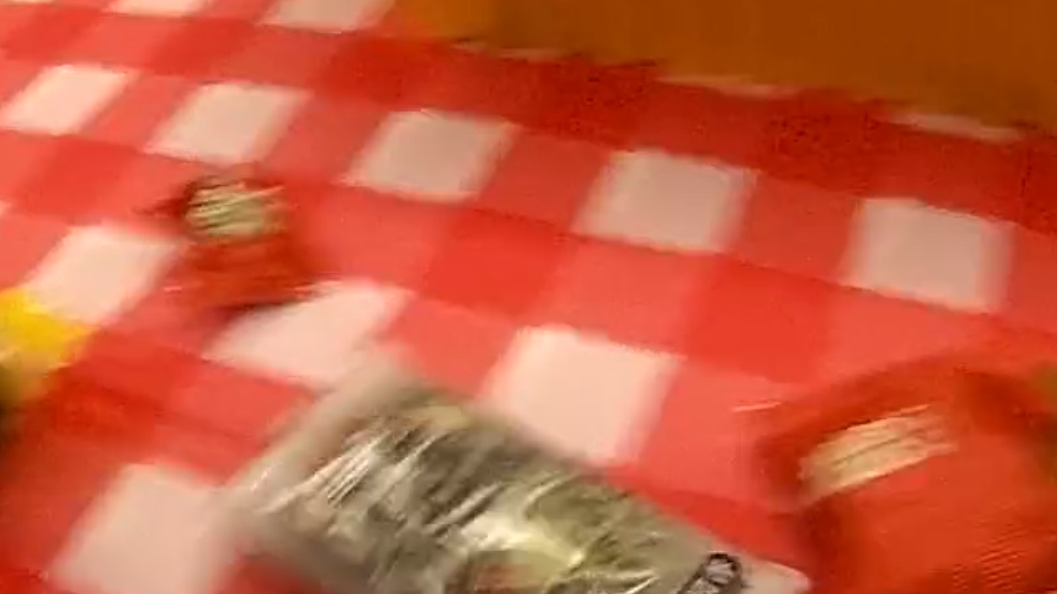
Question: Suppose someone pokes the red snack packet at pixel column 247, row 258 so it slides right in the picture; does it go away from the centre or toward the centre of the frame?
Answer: toward the centre

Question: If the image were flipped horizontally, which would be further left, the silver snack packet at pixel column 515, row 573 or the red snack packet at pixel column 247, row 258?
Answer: the silver snack packet

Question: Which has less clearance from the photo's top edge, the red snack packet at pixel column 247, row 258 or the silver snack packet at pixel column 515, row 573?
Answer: the red snack packet

